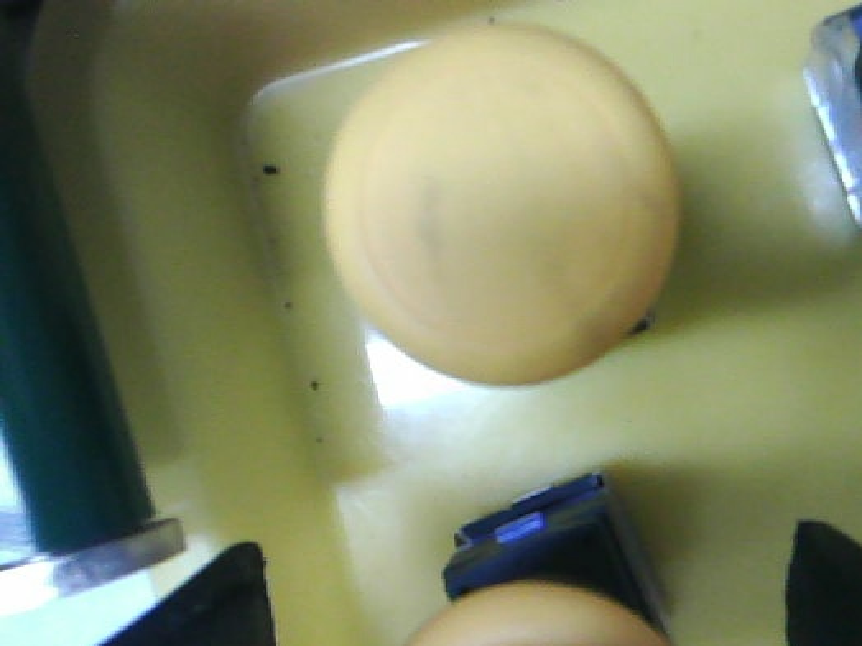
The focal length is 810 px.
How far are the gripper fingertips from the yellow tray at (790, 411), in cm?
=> 6.7 cm
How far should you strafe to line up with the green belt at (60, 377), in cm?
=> Left by 6.2 cm
